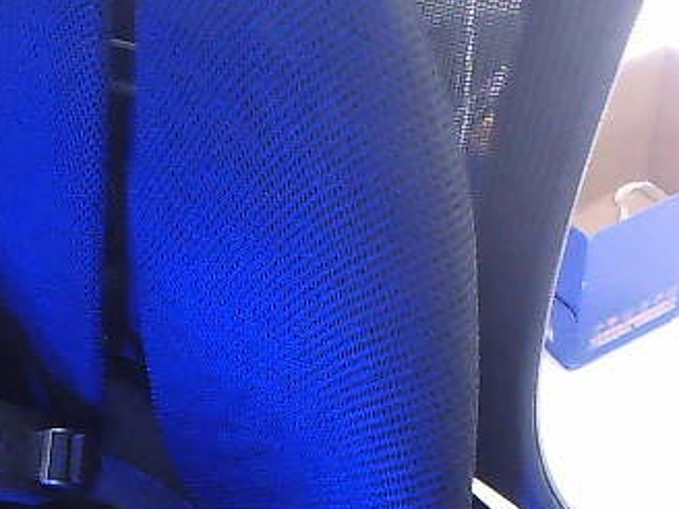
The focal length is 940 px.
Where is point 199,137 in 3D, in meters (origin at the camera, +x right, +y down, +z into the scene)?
(-0.050, -0.042, 0.337)

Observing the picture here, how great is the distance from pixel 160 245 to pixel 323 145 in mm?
116

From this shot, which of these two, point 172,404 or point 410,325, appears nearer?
point 410,325

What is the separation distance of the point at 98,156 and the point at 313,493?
0.553 feet

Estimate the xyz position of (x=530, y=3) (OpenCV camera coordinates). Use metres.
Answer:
(0.062, -0.083, 0.319)

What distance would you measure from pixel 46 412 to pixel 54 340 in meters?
0.062

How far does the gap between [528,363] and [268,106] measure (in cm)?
15.2

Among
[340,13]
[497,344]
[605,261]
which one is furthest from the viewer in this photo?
[605,261]

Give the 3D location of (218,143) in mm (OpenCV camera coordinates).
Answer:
(-43, -39, 331)

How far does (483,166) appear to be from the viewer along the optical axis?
0.345 metres

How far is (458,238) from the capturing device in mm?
282

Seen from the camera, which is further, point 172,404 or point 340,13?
point 172,404

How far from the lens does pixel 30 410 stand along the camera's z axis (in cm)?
51.2

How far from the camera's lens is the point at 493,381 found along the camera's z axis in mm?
400

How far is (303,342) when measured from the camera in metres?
0.336

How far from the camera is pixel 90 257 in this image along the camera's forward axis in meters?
0.436

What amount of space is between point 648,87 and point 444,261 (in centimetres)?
121.9

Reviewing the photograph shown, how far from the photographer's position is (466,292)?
287 millimetres

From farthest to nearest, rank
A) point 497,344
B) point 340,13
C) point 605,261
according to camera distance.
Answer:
1. point 605,261
2. point 497,344
3. point 340,13

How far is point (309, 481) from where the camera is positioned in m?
0.372

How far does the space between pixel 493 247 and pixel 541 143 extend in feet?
0.143

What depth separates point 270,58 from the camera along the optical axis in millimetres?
301
